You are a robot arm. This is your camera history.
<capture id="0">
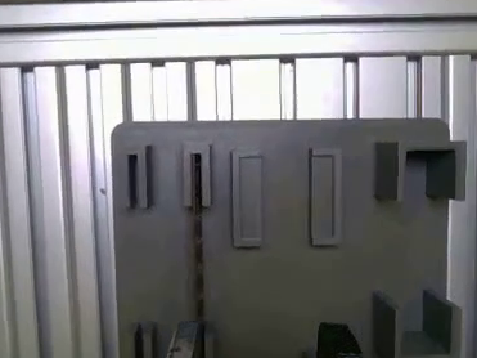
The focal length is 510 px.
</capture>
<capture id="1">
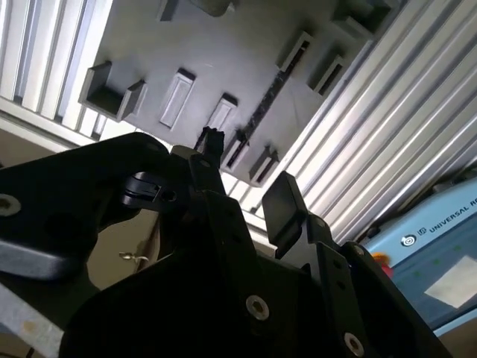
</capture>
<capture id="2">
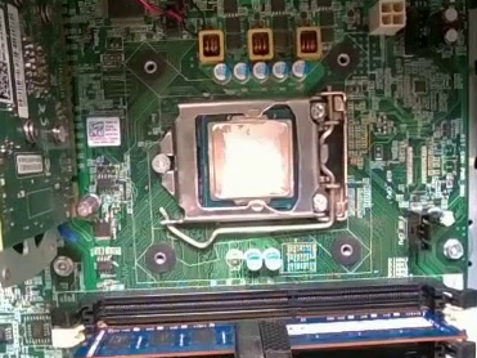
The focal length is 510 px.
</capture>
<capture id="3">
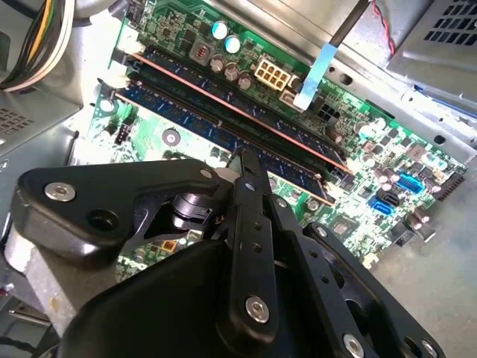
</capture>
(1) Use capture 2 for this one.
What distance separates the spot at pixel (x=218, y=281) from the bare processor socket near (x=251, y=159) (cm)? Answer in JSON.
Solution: {"estimate_cm": 5.1}
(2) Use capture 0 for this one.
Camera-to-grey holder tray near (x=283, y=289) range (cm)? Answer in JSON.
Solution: {"estimate_cm": 31.4}
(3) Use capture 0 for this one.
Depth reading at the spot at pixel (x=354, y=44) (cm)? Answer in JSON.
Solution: {"estimate_cm": 31.8}
